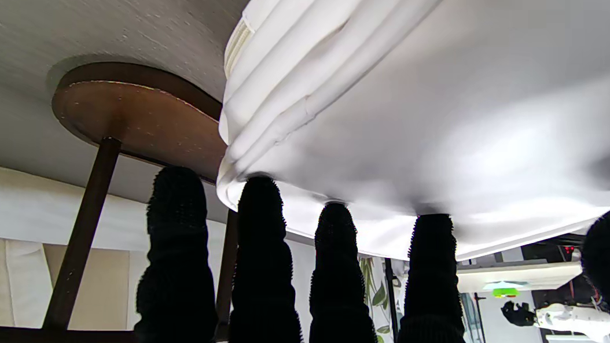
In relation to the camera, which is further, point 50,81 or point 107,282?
point 107,282

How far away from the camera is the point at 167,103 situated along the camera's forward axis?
0.710 ft

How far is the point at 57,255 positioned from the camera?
37.3 cm

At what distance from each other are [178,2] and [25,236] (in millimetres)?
356

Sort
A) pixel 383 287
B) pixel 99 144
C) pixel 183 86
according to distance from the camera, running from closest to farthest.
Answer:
1. pixel 183 86
2. pixel 99 144
3. pixel 383 287

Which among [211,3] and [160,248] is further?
[211,3]

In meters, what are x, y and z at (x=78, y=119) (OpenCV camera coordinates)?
(-0.168, -0.039, 0.239)

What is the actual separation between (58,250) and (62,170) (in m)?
0.10

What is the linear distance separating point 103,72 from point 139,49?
33 millimetres

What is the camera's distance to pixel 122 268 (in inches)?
17.12

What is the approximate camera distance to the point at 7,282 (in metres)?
0.33

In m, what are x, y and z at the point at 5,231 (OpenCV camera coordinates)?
(-0.324, 0.065, 0.345)

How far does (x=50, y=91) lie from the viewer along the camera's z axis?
0.750 ft

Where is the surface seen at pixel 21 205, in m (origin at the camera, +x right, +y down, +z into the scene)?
(-0.322, 0.039, 0.363)

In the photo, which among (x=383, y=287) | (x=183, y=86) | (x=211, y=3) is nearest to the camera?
(x=211, y=3)

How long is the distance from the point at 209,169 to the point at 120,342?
0.16 meters

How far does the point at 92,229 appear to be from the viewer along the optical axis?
248 millimetres

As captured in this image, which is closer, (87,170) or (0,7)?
(0,7)

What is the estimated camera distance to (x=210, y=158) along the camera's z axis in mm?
296

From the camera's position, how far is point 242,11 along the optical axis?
0.16 m

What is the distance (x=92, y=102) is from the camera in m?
0.22

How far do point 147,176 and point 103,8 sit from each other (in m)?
0.23

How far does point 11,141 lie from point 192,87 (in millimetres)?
220
